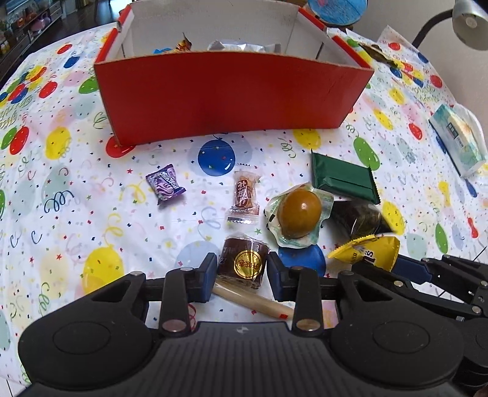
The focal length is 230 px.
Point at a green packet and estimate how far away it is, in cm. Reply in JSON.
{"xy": [342, 179], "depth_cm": 23.6}
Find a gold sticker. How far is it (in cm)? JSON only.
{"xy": [244, 264], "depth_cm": 15.0}
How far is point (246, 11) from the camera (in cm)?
27.3
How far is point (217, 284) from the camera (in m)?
0.172
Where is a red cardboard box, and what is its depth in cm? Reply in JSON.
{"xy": [225, 94], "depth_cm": 19.3}
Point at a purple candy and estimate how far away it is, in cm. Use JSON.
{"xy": [165, 183], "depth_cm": 20.0}
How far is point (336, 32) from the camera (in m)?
0.483
